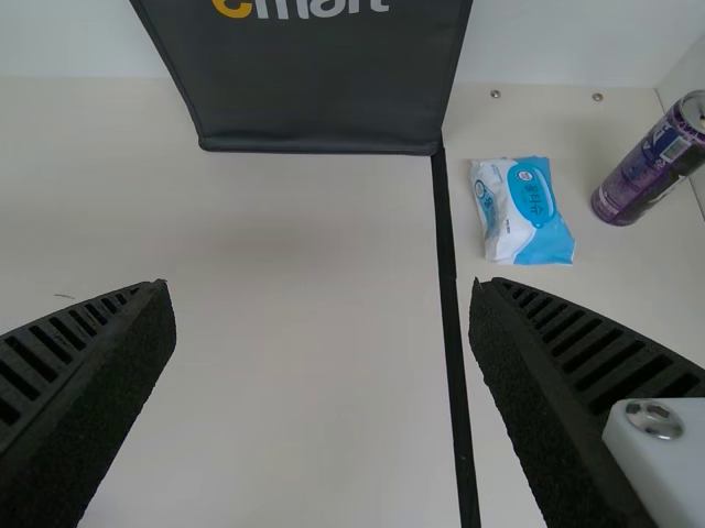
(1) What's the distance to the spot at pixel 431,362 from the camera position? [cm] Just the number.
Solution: 43
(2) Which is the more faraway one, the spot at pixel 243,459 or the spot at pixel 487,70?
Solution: spot at pixel 487,70
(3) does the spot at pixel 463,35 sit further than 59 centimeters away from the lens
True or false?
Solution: False.
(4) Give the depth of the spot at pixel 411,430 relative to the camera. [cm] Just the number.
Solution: 41
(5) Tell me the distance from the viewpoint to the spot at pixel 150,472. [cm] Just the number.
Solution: 39
